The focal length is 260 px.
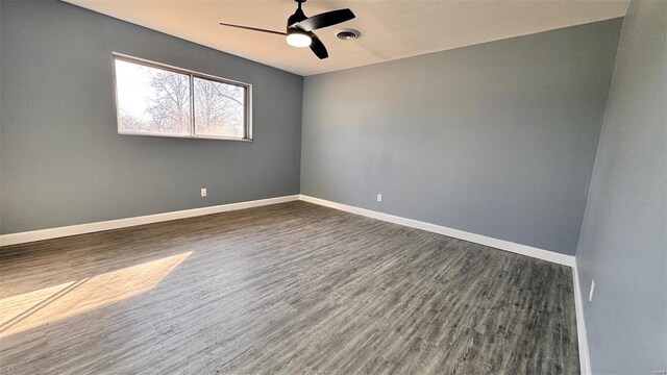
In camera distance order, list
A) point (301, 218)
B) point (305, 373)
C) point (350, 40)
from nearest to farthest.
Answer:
point (305, 373), point (350, 40), point (301, 218)

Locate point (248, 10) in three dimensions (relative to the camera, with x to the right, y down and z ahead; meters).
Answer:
(-0.87, -1.80, 2.67)

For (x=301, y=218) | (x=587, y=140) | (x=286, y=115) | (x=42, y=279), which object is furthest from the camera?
(x=286, y=115)

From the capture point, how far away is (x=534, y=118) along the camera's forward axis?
2.98 meters

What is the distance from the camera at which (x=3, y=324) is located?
1633mm

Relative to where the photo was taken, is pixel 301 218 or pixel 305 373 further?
pixel 301 218

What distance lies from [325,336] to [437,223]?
106 inches

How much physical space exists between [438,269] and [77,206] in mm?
4133

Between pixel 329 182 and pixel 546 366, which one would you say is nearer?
pixel 546 366

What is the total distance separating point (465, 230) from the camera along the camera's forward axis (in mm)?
3566

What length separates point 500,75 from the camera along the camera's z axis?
10.4 ft

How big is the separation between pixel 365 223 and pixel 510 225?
75.4 inches

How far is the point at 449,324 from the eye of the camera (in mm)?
1831

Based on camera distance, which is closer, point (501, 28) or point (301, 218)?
point (501, 28)

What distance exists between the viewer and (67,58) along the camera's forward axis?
2816 mm

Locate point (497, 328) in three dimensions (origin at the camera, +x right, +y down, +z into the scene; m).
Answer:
(1.14, 0.98, 1.81)

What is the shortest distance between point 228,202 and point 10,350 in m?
3.13

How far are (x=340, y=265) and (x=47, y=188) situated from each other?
3291mm

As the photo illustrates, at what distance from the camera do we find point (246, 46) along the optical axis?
373cm

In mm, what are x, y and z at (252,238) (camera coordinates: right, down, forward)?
(-1014, 635, 3289)

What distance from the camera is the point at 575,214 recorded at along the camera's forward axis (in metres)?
2.81

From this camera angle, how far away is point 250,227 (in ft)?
12.1

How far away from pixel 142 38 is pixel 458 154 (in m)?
4.34
